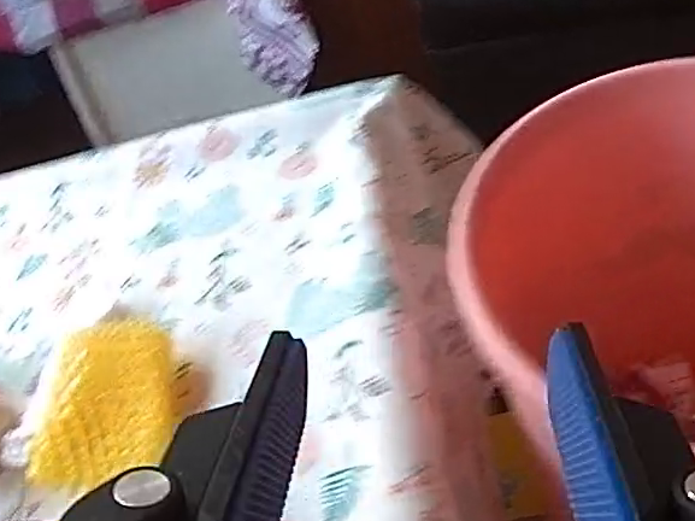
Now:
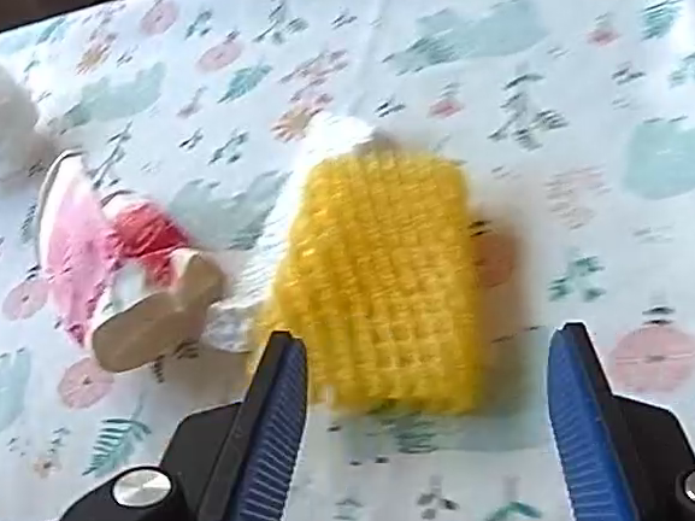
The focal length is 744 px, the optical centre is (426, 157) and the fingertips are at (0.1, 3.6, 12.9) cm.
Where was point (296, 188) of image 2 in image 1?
[57, 350]
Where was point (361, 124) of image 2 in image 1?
[108, 298]
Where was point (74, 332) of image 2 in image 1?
out of view
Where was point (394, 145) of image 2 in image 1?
[126, 314]
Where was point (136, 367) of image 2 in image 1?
out of view
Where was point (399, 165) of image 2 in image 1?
[124, 329]
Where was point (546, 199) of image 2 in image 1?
[230, 346]
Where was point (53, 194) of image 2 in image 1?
out of view
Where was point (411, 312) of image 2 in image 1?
[128, 433]
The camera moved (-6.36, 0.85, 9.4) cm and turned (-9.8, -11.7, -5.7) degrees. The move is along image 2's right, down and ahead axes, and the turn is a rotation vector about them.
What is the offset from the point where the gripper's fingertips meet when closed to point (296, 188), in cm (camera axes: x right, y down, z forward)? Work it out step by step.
In image 1: (57, 350)
Lens distortion: too large to triangulate
Depth by eye ≈ 25.2 cm
Right of the camera = (x - centre x) * depth / focal length = (296 - 426) * 25.2 / 744 = -4.4 cm
Down from the camera = (y - centre y) * depth / focal length = (188 - 157) * 25.2 / 744 = 1.0 cm
From the fingertips = (right, down, depth) - fingertips = (-4.4, 1.0, 25.2) - (0.1, 3.6, 12.9) = (-4.5, -2.6, 12.3) cm
Would the fingertips close on that exact spot? no
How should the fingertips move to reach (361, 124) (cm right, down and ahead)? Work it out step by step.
In image 1: (108, 298)
Lens distortion: too large to triangulate
Depth by eye ≈ 27.3 cm
Right of the camera = (x - centre x) * depth / focal length = (361 - 426) * 27.3 / 744 = -2.4 cm
Down from the camera = (y - centre y) * depth / focal length = (124 - 157) * 27.3 / 744 = -1.2 cm
From the fingertips = (right, down, depth) - fingertips = (-2.4, -1.2, 27.3) - (0.1, 3.6, 12.9) = (-2.5, -4.8, 14.4) cm
Would the fingertips close on that exact spot? no
